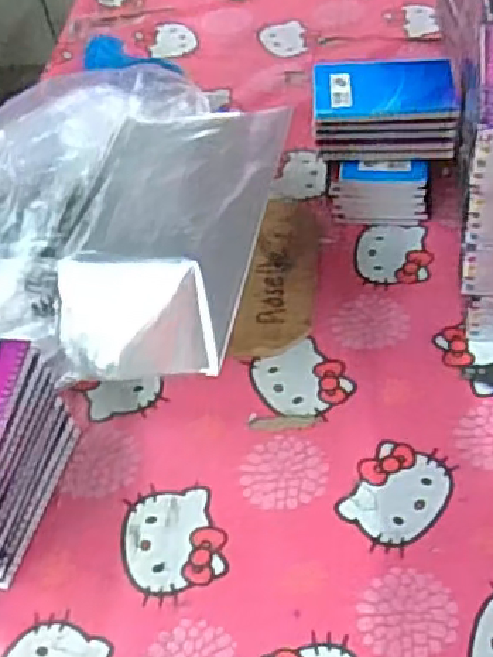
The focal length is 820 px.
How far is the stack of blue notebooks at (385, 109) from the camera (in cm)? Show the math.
Endpoints: (312, 109), (460, 109)
Physical size ≈ 14.1 cm
Size in pixels = 460 - 312 = 148 px
Depth = focal length × physical size / size in pixels = 820 × 14.1 / 148 = 78.1 cm
